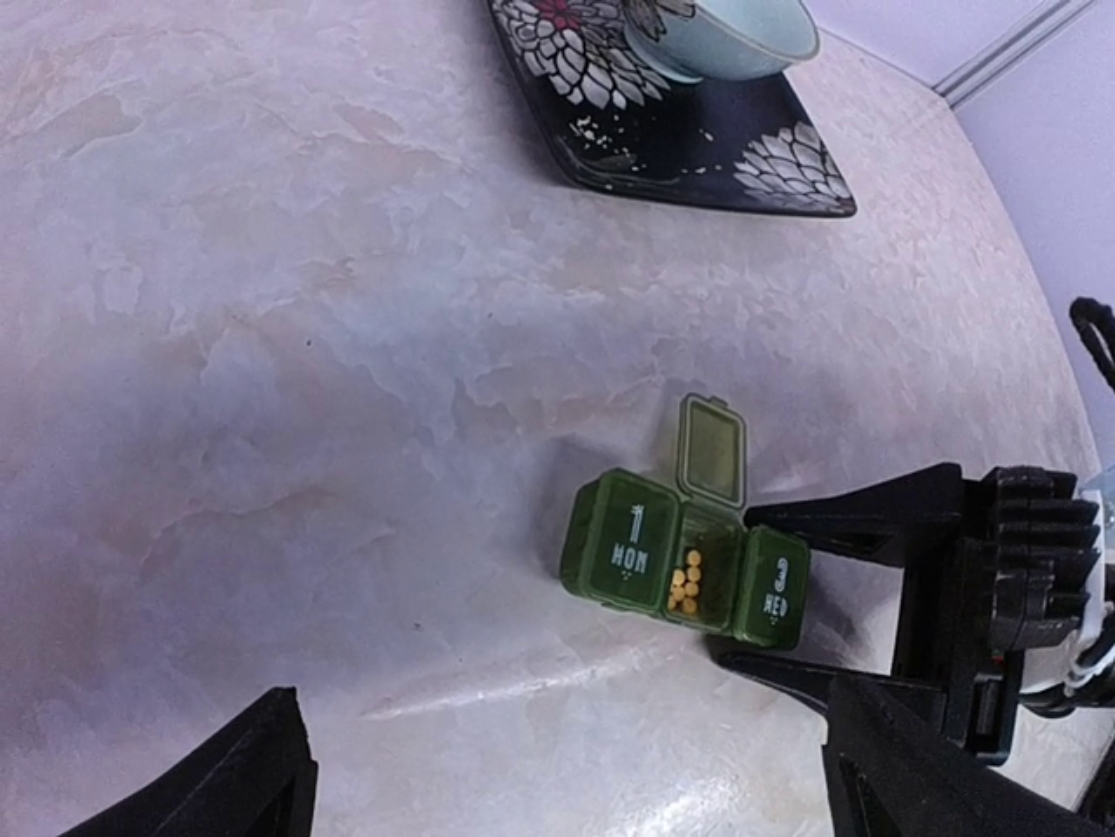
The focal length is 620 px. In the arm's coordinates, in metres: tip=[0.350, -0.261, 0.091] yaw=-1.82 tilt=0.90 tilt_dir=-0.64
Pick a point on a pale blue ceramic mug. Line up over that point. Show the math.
Pale blue ceramic mug: at (690, 39)
Where the gripper would land: (442, 689)
Error right in the picture ≈ 0.083 m
Error up in the picture ≈ 0.258 m
Picture right, in the arm's axes = (cos(yaw), sin(yaw)) = (cos(-1.82), sin(-1.82)) = (-0.247, -0.969)
Picture up, in the arm's axes = (-sin(yaw), cos(yaw)) = (0.969, -0.247)
Move = error right × picture right + error up × picture up = 0.083 × (-0.247, -0.969) + 0.258 × (0.969, -0.247) = (0.230, -0.144) m
Goal = tip + move = (0.350, -0.261) + (0.230, -0.144) = (0.580, -0.405) m
Length of the move = √(0.230² + (-0.144)²) = 0.271 m
Lined up before moving (within 0.02 m)? 0.271 ≥ 0.02, so no
